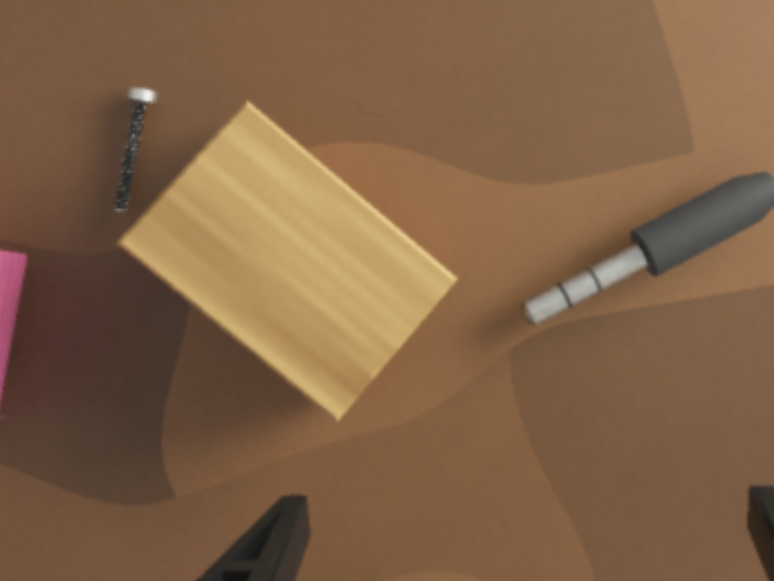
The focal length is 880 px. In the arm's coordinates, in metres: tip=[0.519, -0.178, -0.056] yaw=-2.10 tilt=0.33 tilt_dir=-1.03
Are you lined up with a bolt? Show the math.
Bolt: at (133, 142)
Going straight down, the gripper lands at: (495, 446)
Gap right in the picture ≈ -0.074 m
Gap up in the picture ≈ 0.068 m
Picture right, in the arm's axes = (cos(yaw), sin(yaw)) = (cos(-2.10), sin(-2.10)) = (-0.505, -0.863)
Picture up, in the arm's axes = (-sin(yaw), cos(yaw)) = (0.863, -0.505)
Move = gap right · picture right + gap up · picture up = -0.074 · (-0.505, -0.863) + 0.068 · (0.863, -0.505) = (0.096, 0.030) m
Target = tip + move = (0.519, -0.178) + (0.096, 0.030) = (0.615, -0.148) m
Length of the move = √(0.096² + 0.030²) = 0.101 m
Lined up (within 0.02 m)? 0.101 ≥ 0.02, so no
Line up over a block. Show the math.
Block: at (288, 261)
Going straight down, the gripper lands at: (495, 446)
Gap right in the picture ≈ -0.042 m
Gap up in the picture ≈ 0.044 m
Picture right, in the arm's axes = (cos(yaw), sin(yaw)) = (cos(-2.10), sin(-2.10)) = (-0.505, -0.863)
Picture up, in the arm's axes = (-sin(yaw), cos(yaw)) = (0.863, -0.505)
Move = gap right · picture right + gap up · picture up = -0.042 · (-0.505, -0.863) + 0.044 · (0.863, -0.505) = (0.059, 0.014) m
Target = tip + move = (0.519, -0.178) + (0.059, 0.014) = (0.578, -0.164) m
Length of the move = √(0.059² + 0.014²) = 0.061 m
Lined up already (within 0.02 m)? 0.061 ≥ 0.02, so no
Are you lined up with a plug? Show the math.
Plug: at (665, 243)
Going straight down, the gripper lands at: (495, 446)
Gap right in the picture ≈ 0.037 m
Gap up in the picture ≈ 0.045 m
Picture right, in the arm's axes = (cos(yaw), sin(yaw)) = (cos(-2.10), sin(-2.10)) = (-0.505, -0.863)
Picture up, in the arm's axes = (-sin(yaw), cos(yaw)) = (0.863, -0.505)
Move = gap right · picture right + gap up · picture up = 0.037 · (-0.505, -0.863) + 0.045 · (0.863, -0.505) = (0.020, -0.055) m
Target = tip + move = (0.519, -0.178) + (0.020, -0.055) = (0.539, -0.233) m
Length of the move = √(0.020² + (-0.055)²) = 0.059 m
Lined up (within 0.02 m)? 0.059 ≥ 0.02, so no
